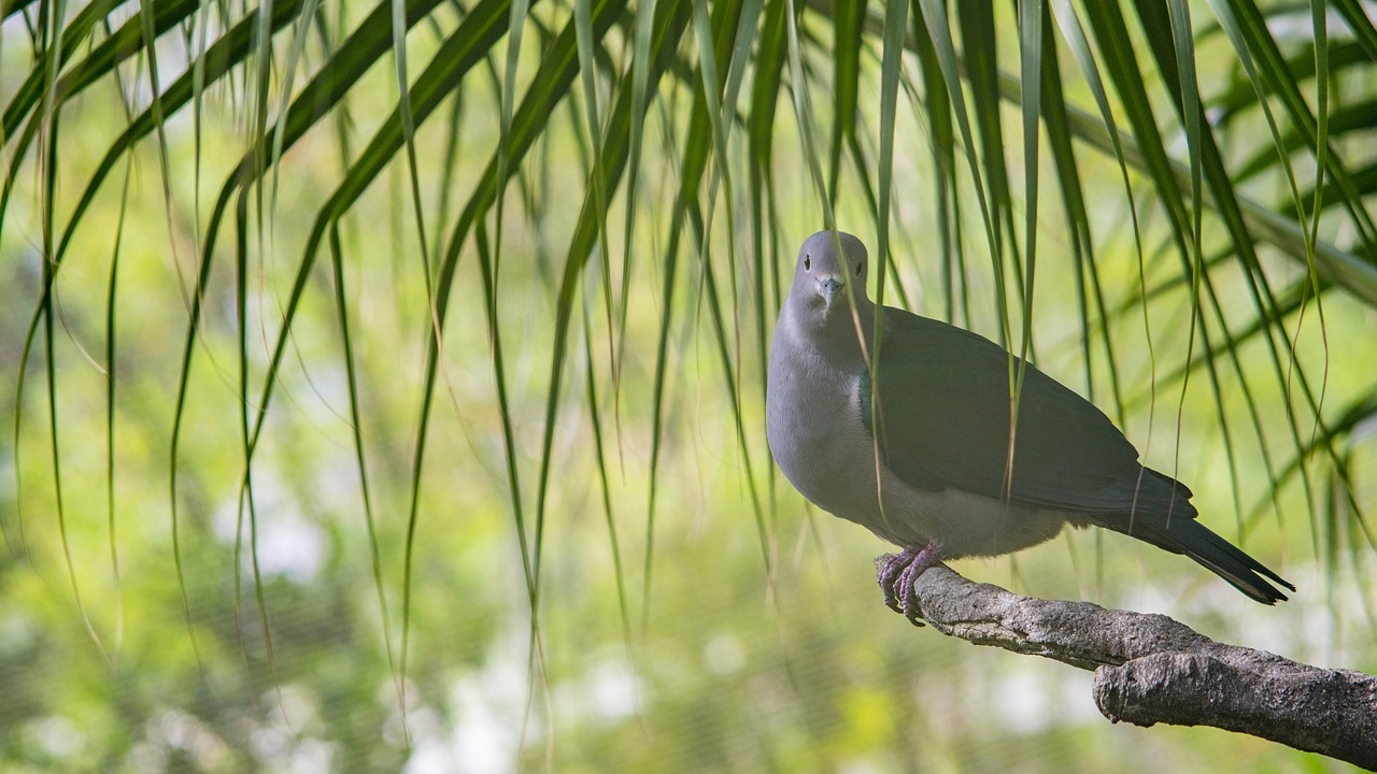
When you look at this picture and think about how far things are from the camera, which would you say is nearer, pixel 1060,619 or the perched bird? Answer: pixel 1060,619
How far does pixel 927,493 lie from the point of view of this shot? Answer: 101.1 cm
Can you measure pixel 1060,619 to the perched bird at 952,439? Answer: 16.9 cm
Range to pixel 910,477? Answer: 100.7 cm
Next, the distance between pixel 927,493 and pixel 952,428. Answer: 4.2 cm
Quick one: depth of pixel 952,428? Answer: 99.9 cm
